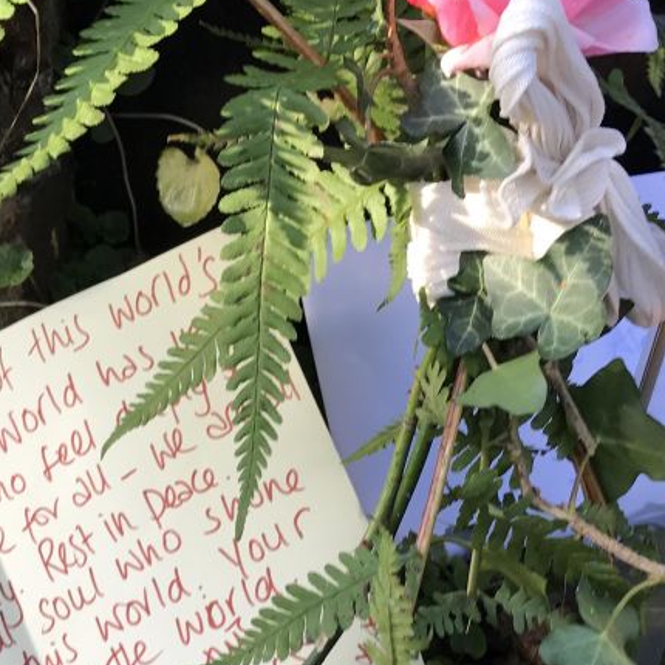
> quick q: the cream fabric ribbon farther from cam than the spot at (170, 540)?
no
> Quick check: how far is the cream fabric ribbon near (551, 175) from the wooden stick near (642, 559)? A rough figure will do.
15 centimeters
> The wooden stick near (642, 559) is how far from the camera? A rough figure will do.
71 centimeters
> I'm wondering how far the spot at (170, 540) is from the spot at (316, 64). A rough figure will do.
26 centimeters
